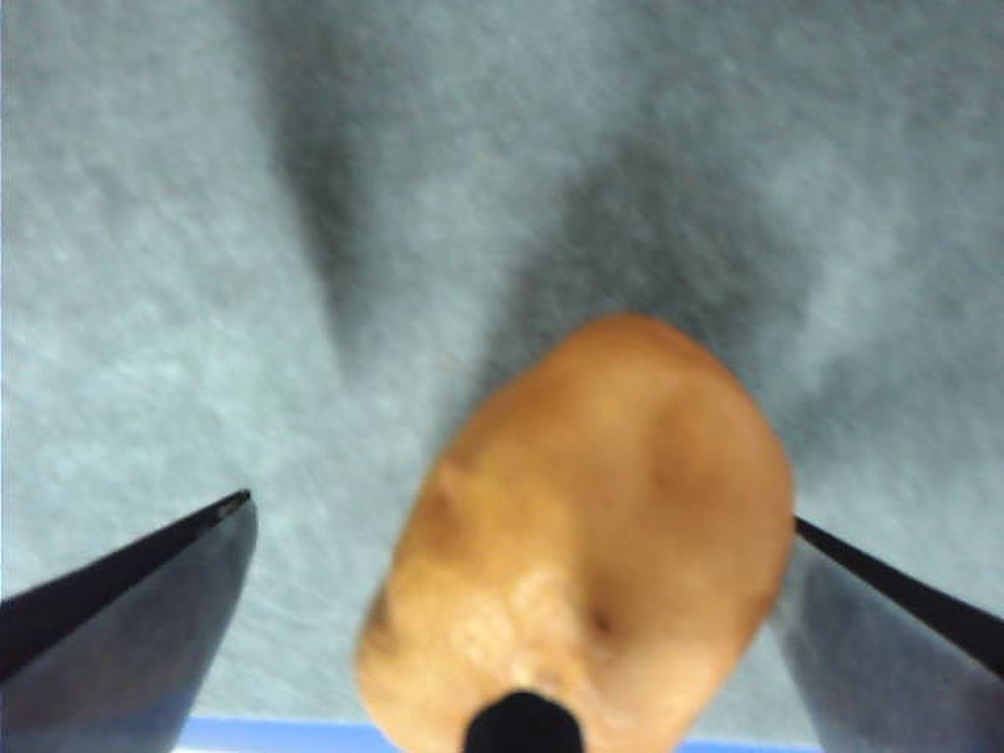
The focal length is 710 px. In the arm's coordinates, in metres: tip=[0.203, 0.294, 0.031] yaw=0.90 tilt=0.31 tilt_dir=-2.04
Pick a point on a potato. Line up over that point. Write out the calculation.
Potato: pixel (589, 542)
Where the gripper would land: (513, 510)
Gap right in the image ≈ 0.019 m
Gap up in the image ≈ 0.021 m (measured in the arm's xy plane; from this camera angle, the point appears below the landing spot)
Image right, in the arm's axes = (cos(yaw), sin(yaw)) = (cos(0.90), sin(0.90)) = (0.622, 0.783)
Image up, in the arm's axes = (-sin(yaw), cos(yaw)) = (-0.783, 0.622)
Move = gap right · image right + gap up · image up = 0.019 · (0.622, 0.783) + 0.021 · (-0.783, 0.622) = (-0.005, 0.028) m
Goal = tip + move = (0.203, 0.294) + (-0.005, 0.028) = (0.198, 0.322) m
Length of the move = √((-0.005)² + 0.028²) = 0.028 m
Already lined up (within 0.02 m)? 0.028 ≥ 0.02, so no
